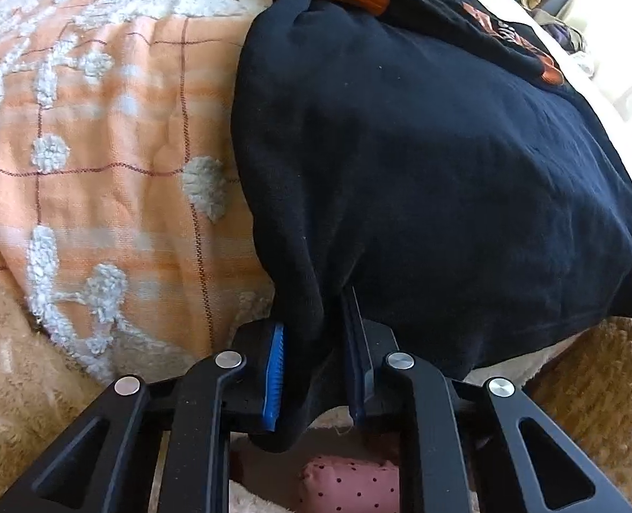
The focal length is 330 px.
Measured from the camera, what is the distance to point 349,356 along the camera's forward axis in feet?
0.285

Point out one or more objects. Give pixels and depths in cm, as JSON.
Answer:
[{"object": "small black garment", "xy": [431, 176], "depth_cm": 13.3}, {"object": "peach-and-white blanket", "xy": [97, 134], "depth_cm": 10.4}]

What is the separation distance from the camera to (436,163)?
0.440 ft

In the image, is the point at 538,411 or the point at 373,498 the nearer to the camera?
the point at 538,411

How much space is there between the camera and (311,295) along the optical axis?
0.109 metres

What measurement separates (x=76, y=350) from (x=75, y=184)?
6.2 cm

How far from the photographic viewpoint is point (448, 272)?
0.132m

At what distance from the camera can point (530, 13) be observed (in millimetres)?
1093

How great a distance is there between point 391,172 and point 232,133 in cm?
6.3

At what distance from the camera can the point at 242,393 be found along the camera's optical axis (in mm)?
74

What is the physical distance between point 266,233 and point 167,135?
0.057m

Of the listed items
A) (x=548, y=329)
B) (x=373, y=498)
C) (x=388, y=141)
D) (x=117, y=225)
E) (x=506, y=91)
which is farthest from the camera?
(x=373, y=498)

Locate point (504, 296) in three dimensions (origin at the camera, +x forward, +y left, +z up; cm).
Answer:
(14.3, -9.2, -2.2)

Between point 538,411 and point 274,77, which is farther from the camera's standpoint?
point 274,77

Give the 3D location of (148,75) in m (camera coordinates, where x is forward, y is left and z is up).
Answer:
(0.115, 0.074, 0.077)

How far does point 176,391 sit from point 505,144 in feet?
0.600

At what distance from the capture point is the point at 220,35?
135 mm

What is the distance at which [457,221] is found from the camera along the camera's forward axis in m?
0.135
